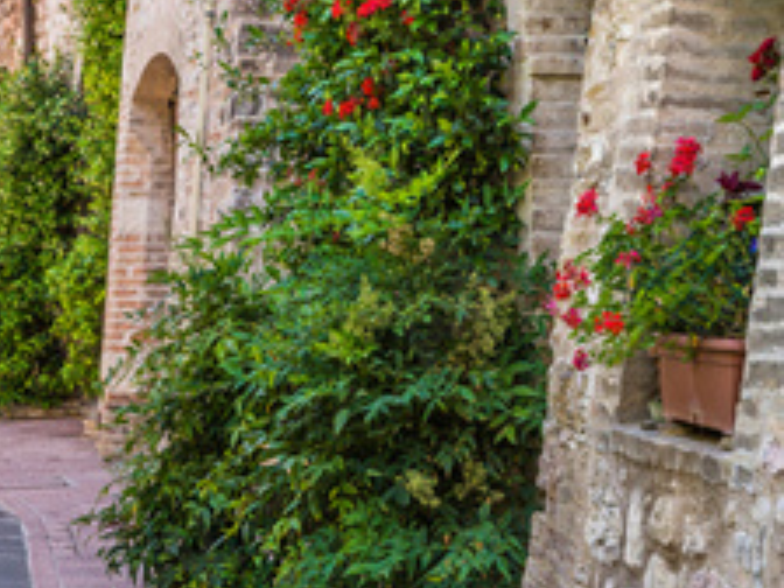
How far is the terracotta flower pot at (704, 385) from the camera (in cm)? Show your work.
Edges: (718, 337), (719, 435)
Real size ≈ 21.1 cm
Size in the image = √((719 − 718)² + (435 − 337)²) = 98 px
Focal length ≈ 1960 px
Distance from the camera = focal length × real size / size in the image = 1960 × 21.1 / 98 = 422.0 cm
